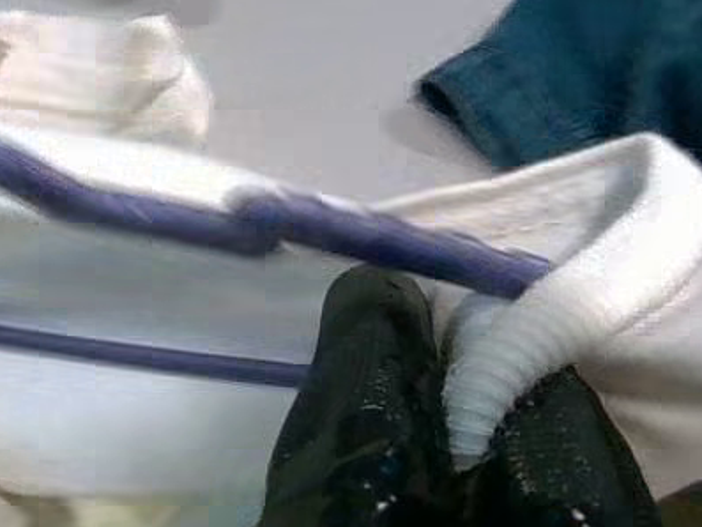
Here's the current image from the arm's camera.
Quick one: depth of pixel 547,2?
It's 13.8 inches away.
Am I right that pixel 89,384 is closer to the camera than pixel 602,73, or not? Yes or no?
yes
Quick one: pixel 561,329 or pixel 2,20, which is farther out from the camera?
Pixel 2,20 is the more distant one.
